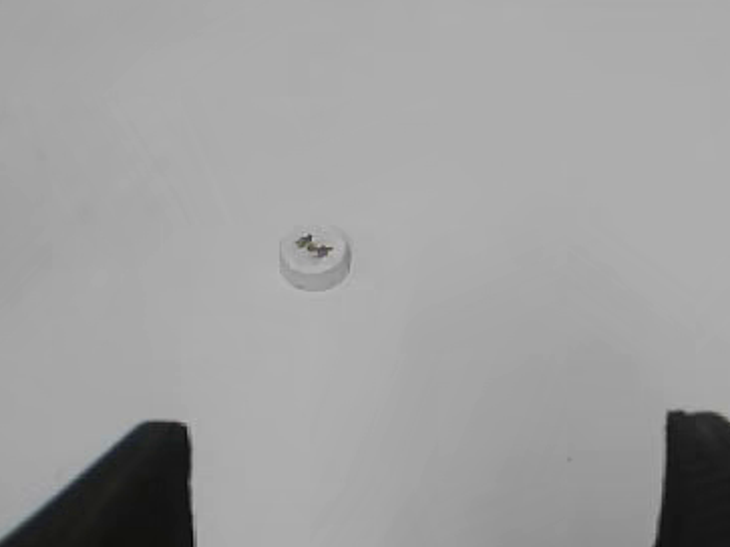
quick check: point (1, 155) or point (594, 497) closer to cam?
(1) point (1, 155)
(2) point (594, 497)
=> 2
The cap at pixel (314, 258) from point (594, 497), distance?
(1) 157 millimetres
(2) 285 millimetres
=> 1
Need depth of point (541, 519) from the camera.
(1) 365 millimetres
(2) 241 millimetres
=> 1
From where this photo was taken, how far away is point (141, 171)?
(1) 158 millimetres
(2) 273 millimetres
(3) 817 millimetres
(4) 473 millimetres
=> 4
